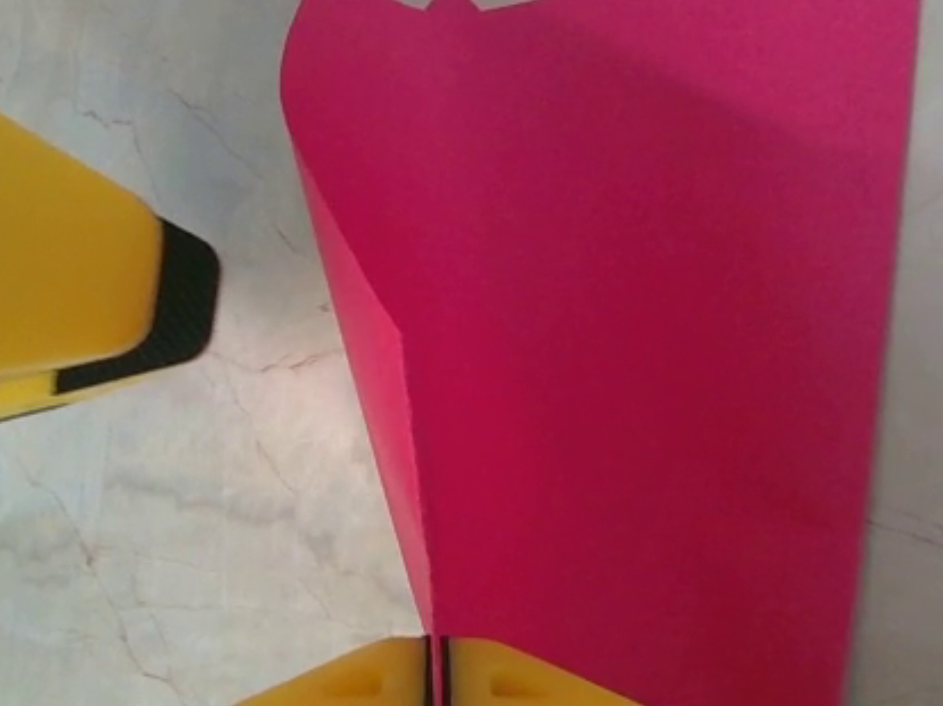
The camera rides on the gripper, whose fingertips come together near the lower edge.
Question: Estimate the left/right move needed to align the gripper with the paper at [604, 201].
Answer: Right: 0.022 meters.

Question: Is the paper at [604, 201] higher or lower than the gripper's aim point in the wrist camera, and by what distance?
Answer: Up: 0.038 meters.

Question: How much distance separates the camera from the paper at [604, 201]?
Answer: 0.120 meters.

